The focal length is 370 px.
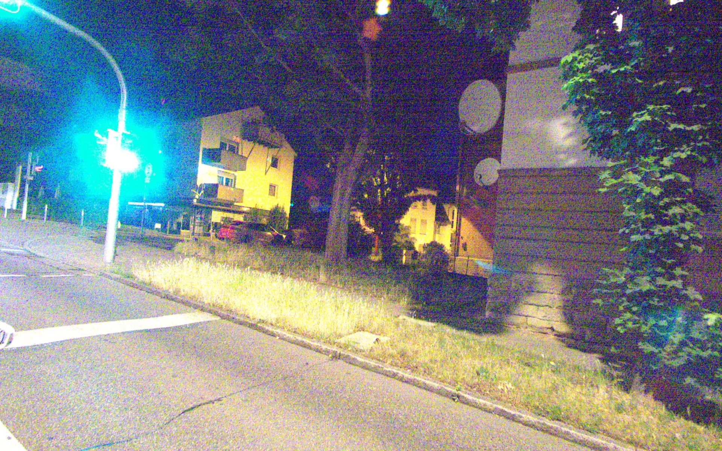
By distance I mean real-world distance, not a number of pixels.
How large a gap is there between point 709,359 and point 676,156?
188 cm

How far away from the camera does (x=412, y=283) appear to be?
1096 centimetres

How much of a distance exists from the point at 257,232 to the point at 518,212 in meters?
18.0

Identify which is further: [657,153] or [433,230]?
[433,230]

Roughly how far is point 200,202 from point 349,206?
26203mm

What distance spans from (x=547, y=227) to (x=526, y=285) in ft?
3.66

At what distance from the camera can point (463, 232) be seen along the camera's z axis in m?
22.1

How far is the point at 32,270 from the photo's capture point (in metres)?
7.59

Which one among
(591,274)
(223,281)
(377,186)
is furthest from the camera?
(377,186)

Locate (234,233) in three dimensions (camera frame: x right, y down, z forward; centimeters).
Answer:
(-741, -13, 2145)

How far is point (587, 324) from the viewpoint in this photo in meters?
6.39

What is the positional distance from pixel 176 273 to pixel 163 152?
28.4 m

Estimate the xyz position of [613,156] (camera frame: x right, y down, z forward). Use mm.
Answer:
(2994, -915, 4434)

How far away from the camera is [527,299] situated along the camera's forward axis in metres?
6.91

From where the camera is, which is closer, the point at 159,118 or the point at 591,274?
the point at 591,274

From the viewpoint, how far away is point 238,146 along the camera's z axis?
32.4 m

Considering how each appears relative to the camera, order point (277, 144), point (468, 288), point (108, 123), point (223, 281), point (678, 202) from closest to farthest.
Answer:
1. point (678, 202)
2. point (223, 281)
3. point (468, 288)
4. point (277, 144)
5. point (108, 123)

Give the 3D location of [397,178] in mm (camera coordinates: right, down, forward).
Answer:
(2205, -3476, 23516)

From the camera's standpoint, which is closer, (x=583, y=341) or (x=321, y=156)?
(x=583, y=341)

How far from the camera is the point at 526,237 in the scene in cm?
703

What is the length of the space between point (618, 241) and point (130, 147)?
10.8 m

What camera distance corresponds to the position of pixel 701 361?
3.50 metres

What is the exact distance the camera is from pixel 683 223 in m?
3.66
